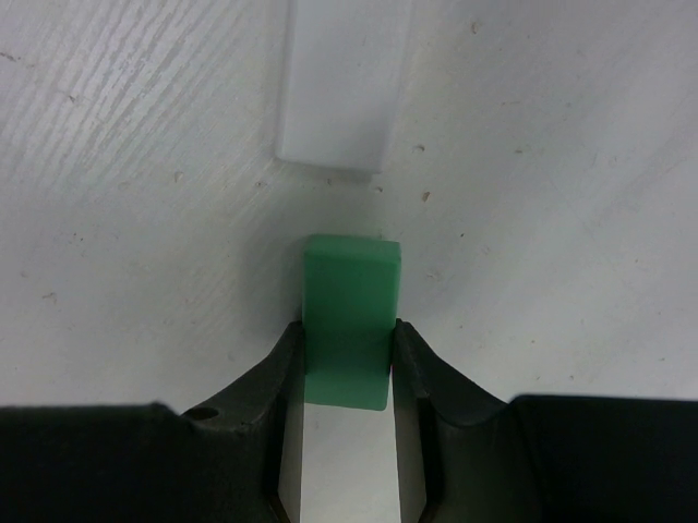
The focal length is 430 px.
Q: How much greater is the camera distance to the green block seen at <349, 291> than to the spot at pixel <27, 488> in centimetres? No need to be exact. Leave out the unit.
A: 10
Q: How far into the scene is the white table seen at <567, 163>, counting from the camera in centimetres? No need to be exact. Leave out the unit.
A: 14
Q: Depth of the spot at pixel <70, 388> from the viewer in centimetres? No need to be exact. Leave out the unit.
A: 14
Q: Who's closer to the camera, the spot at pixel <414, 344> or the spot at pixel <100, 397>?
A: spot at pixel <414, 344>
